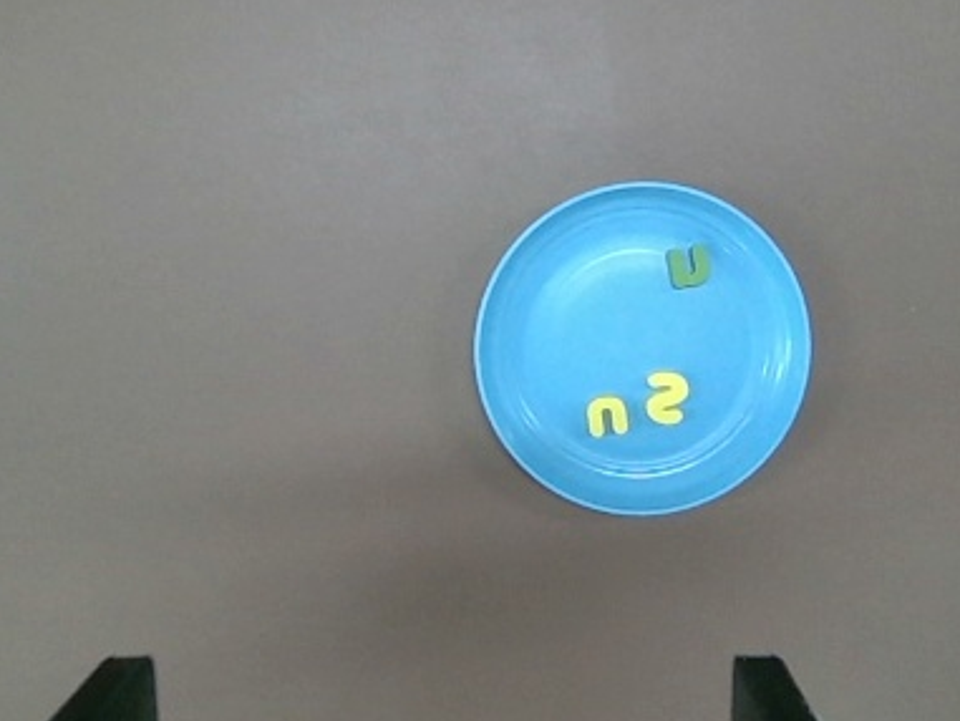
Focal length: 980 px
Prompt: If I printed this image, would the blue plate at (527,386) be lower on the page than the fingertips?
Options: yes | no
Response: no

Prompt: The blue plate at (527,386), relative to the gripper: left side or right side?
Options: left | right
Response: right

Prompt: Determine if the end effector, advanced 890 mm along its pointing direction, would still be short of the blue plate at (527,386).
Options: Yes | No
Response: No

